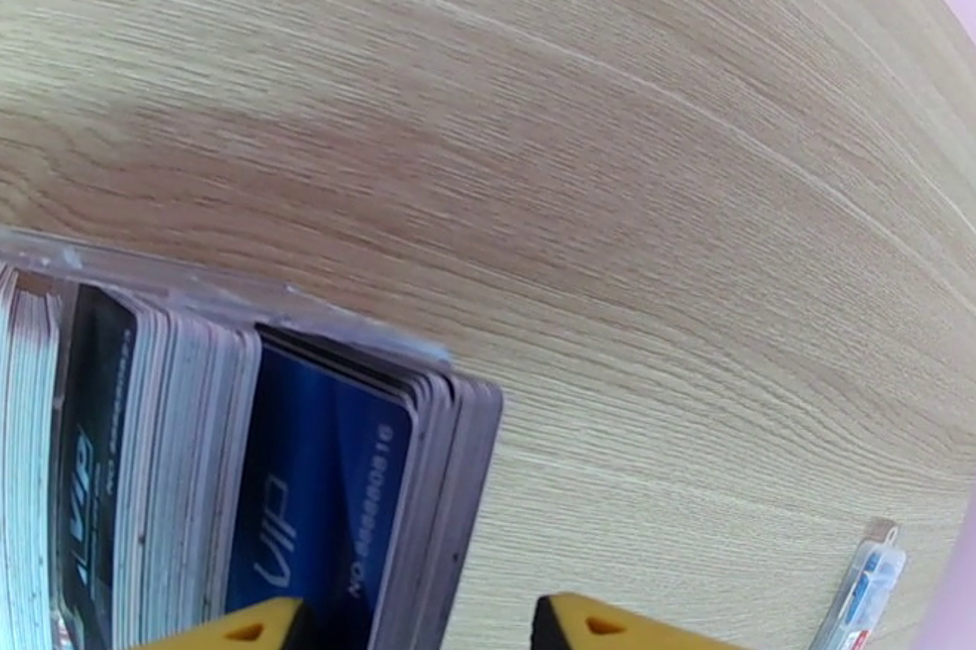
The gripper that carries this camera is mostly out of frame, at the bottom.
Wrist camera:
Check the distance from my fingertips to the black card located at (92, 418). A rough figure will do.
roughly 7 cm
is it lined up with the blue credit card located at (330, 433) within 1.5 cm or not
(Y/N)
N
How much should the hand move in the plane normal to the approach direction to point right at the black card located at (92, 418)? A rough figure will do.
left 6 cm, up 3 cm
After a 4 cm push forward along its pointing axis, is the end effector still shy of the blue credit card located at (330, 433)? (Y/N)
N
